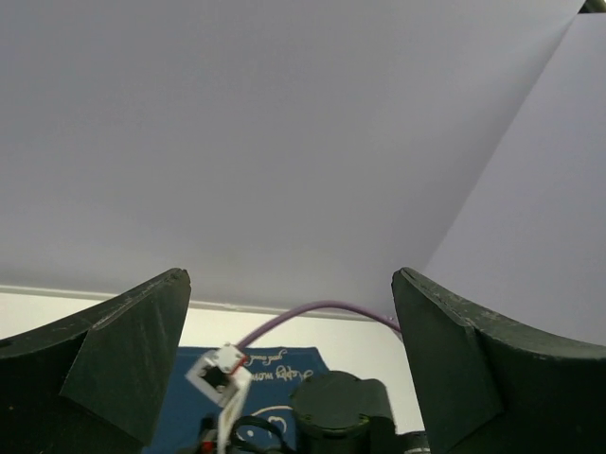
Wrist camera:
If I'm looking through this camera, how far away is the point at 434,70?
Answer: 78.2 cm
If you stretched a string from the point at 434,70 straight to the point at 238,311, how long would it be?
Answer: 69.4 cm
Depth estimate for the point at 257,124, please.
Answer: 70.1 cm
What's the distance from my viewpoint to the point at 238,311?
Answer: 87.9 cm
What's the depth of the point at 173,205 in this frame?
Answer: 72.1 cm
